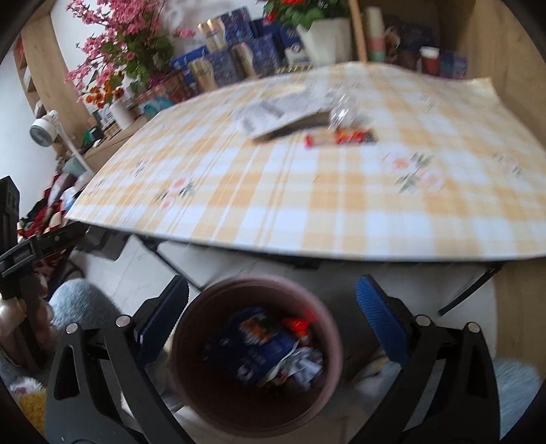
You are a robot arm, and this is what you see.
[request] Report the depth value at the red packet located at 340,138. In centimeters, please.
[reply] 22.0
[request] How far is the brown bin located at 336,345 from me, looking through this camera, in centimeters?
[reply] 22.3
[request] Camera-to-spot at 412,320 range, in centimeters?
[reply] 6.3
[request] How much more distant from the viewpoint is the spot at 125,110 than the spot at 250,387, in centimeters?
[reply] 61.5
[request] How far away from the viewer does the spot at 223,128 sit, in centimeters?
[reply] 33.6
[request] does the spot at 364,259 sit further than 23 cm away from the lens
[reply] nope
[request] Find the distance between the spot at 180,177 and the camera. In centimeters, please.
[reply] 26.7
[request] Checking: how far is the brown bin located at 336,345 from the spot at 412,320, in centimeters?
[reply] 20.2
